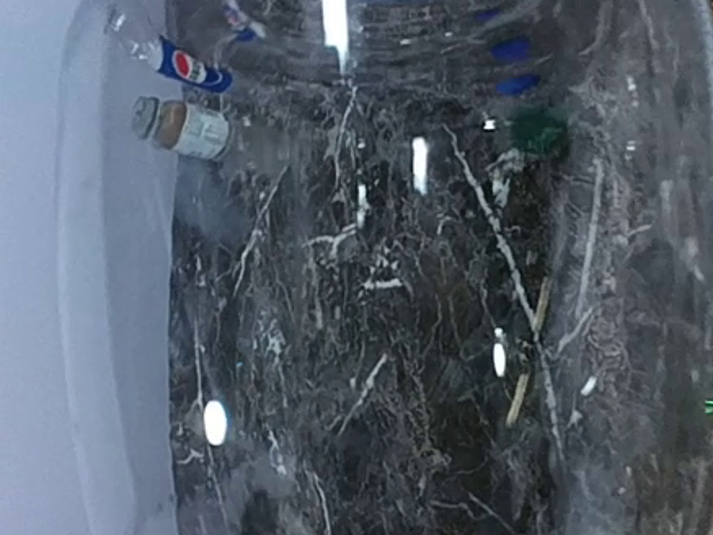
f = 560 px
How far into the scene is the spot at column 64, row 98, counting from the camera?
68.5 centimetres
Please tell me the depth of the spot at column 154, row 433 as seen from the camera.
67.2 centimetres
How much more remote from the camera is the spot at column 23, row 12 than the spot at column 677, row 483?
38.4 centimetres
